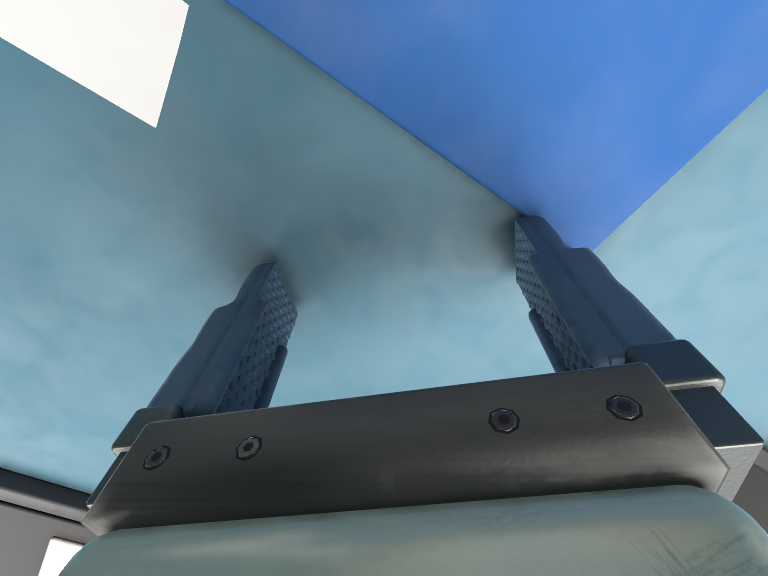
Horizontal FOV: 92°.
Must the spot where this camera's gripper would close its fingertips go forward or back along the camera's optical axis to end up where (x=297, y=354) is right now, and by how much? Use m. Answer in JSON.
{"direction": "forward", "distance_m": 0.033}

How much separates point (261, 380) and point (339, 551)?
0.084m

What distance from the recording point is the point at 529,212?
138 millimetres

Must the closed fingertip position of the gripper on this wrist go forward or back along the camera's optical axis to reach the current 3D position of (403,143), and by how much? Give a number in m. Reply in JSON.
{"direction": "back", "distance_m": 0.023}

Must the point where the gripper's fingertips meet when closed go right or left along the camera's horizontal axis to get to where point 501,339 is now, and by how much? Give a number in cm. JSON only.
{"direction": "right", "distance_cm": 5.1}

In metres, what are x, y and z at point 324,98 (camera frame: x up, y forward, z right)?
(0.063, 0.123, -0.020)

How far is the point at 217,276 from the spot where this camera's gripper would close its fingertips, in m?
0.078

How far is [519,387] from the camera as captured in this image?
0.207 feet

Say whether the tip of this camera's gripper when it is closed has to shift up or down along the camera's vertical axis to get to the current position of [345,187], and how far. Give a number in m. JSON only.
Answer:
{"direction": "up", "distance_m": 0.030}

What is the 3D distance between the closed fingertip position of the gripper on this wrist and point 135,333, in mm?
133

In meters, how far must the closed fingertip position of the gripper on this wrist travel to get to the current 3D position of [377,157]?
0.045

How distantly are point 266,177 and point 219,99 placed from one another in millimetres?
28

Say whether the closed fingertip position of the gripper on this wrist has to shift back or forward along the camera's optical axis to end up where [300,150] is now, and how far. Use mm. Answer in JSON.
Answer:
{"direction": "back", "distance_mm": 21}

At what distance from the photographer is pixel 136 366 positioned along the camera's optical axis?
0.633 ft

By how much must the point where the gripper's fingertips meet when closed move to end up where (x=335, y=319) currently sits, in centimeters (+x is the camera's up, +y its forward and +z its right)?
(-2.2, 2.0, -2.8)

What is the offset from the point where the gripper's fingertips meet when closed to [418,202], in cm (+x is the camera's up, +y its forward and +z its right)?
(2.5, -1.2, 0.8)

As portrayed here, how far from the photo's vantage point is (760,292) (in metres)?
0.160

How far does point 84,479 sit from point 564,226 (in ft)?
1.095

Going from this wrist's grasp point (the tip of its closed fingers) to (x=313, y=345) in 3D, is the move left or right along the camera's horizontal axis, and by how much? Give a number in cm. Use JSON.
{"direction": "left", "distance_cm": 4.0}

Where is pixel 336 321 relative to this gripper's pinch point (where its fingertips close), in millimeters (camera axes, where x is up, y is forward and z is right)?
(-23, 21, -28)
